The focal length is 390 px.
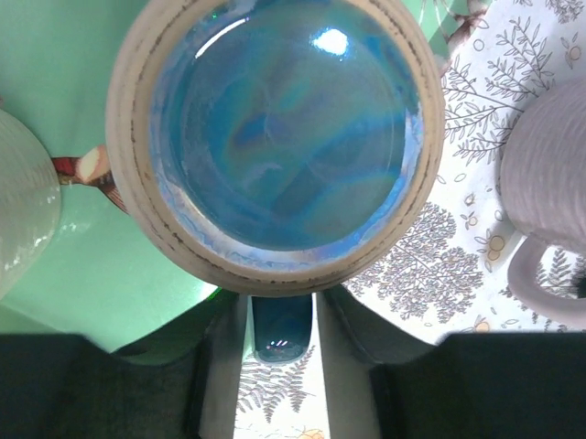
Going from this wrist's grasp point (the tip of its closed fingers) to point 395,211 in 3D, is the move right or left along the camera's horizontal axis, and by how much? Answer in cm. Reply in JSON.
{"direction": "right", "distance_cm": 2.9}

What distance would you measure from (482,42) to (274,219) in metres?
0.19

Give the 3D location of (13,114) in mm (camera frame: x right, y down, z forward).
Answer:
(-129, -48, 179)

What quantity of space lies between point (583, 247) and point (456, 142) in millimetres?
85

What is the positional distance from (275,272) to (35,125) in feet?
0.50

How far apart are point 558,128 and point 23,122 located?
26.0cm

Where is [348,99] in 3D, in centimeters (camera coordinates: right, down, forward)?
(1.3, -2.8, 9.1)

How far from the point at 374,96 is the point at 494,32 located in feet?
0.56

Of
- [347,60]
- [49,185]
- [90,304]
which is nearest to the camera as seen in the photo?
[347,60]

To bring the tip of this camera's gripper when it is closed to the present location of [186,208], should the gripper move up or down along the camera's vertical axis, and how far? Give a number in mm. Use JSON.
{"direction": "up", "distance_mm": 23}

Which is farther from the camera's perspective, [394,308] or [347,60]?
[394,308]

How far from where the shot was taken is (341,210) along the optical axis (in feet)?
0.32

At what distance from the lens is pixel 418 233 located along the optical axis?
237 mm

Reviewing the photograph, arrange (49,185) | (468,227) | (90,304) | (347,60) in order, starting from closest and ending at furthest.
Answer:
(347,60) < (49,185) < (90,304) < (468,227)

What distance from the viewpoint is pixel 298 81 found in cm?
8.9

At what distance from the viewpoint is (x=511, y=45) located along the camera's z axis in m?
0.22

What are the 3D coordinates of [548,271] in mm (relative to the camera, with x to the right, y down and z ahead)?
(171, 35, 261)

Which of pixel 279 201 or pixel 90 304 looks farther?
pixel 90 304

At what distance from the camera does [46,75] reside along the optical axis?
17.8 centimetres

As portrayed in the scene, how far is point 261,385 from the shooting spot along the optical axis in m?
0.24

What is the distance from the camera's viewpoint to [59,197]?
188 millimetres

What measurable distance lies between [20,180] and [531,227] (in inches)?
10.00

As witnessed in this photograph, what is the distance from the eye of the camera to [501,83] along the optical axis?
0.22 meters

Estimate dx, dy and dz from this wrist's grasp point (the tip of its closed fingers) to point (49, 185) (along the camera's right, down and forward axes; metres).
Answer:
(-0.107, -0.036, 0.028)

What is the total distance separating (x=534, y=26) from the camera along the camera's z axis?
0.718 feet

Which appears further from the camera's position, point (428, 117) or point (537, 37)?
point (537, 37)

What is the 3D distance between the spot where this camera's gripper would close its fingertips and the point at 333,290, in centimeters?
3.5
